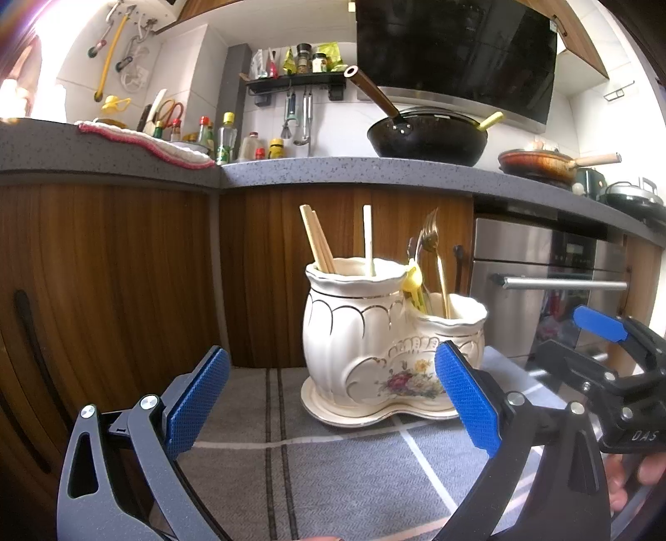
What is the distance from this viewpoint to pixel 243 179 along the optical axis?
15.38 inches

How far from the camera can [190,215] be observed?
0.36 m

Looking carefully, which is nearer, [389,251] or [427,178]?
[427,178]

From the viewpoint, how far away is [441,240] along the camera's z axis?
1.352ft

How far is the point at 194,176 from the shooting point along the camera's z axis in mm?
317

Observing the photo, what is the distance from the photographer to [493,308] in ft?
1.40

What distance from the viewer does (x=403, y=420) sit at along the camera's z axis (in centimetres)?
22.5

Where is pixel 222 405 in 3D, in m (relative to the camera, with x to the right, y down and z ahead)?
(-0.120, 0.142, 0.233)

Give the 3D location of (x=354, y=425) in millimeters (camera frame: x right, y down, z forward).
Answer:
(18, 132, 197)

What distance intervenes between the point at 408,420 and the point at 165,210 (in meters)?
0.40

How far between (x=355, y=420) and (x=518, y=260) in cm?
42.7

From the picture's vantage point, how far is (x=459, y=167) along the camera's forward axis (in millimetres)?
355

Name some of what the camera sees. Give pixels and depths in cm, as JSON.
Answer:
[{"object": "cream ceramic double utensil holder", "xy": [366, 349], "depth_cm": 18.3}, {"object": "grey checked cloth", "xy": [333, 470], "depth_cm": 16.5}]

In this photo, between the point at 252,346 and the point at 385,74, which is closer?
the point at 252,346

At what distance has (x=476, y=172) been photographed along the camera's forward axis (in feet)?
1.16

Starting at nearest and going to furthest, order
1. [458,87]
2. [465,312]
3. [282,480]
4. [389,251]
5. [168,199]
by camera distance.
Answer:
1. [282,480]
2. [465,312]
3. [168,199]
4. [389,251]
5. [458,87]

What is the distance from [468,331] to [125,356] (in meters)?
0.36

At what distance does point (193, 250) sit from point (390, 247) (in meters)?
0.33
